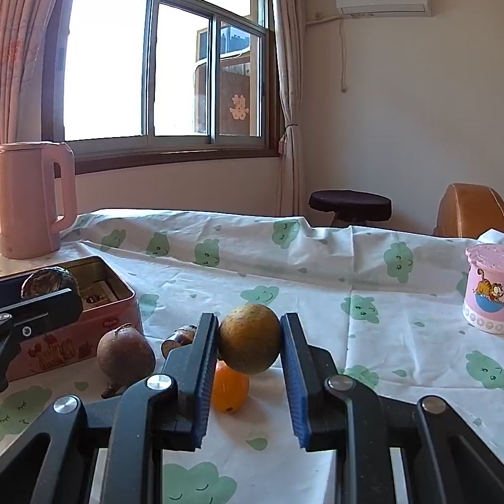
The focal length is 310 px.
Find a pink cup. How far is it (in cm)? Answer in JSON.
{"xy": [503, 273], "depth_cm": 25.0}
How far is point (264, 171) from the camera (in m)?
2.359
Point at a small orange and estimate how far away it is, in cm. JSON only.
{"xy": [229, 395], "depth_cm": 20.0}
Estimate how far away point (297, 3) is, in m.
2.068
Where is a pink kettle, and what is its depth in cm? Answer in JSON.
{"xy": [31, 227], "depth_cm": 48.7}
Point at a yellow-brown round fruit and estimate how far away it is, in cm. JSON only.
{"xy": [248, 330], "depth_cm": 10.7}
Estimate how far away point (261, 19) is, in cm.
212.8
